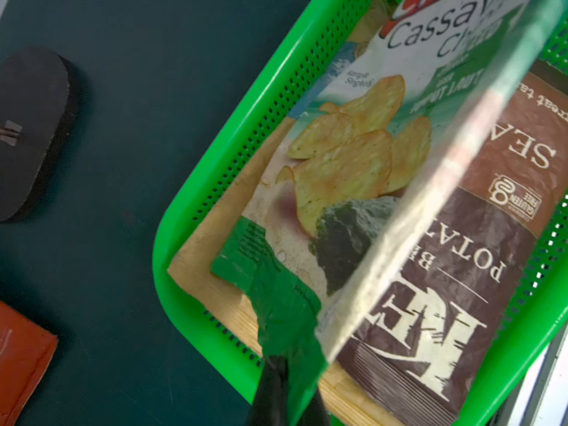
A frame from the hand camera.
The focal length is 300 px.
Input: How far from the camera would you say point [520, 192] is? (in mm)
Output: 198 millimetres
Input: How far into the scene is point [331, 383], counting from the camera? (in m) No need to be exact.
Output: 0.20 metres
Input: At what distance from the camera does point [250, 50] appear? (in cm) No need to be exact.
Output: 34 centimetres
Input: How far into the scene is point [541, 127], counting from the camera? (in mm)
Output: 206 millimetres
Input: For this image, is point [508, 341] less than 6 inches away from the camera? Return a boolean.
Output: false
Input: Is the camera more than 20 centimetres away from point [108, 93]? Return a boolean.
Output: true
